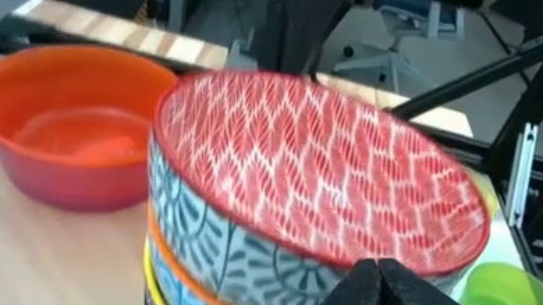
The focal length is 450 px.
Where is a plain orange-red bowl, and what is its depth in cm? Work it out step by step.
Pixel: (81, 119)
Edge pixels: (41, 201), (84, 46)
Span in pixels = √((84 - 41)² + (201 - 46)²) = 161 px
Real span ≈ 10.2 cm
Distance = focal length · real span / span in pixels = 450 · 10.2 / 161 = 28.5 cm
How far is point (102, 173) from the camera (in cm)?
24.4
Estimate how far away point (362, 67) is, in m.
2.636
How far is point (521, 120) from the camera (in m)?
0.674
